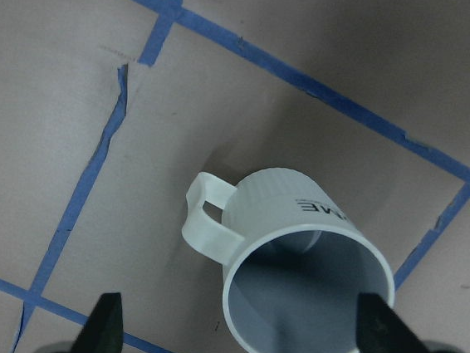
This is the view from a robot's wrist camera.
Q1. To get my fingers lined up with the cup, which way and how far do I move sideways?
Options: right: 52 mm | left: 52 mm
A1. right: 52 mm

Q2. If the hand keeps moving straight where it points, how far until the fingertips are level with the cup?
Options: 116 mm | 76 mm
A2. 116 mm

